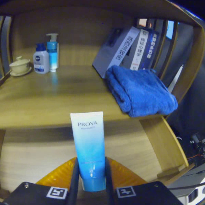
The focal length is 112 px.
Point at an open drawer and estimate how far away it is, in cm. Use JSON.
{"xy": [32, 154], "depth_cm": 26.2}
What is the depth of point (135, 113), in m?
0.226
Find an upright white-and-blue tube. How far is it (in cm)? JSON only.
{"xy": [88, 145], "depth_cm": 11.7}
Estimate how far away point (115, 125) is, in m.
0.370
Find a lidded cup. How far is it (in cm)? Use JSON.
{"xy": [20, 65], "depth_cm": 28.7}
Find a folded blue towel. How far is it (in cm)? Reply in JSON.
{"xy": [139, 91], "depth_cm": 22.4}
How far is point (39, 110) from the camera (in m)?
0.220
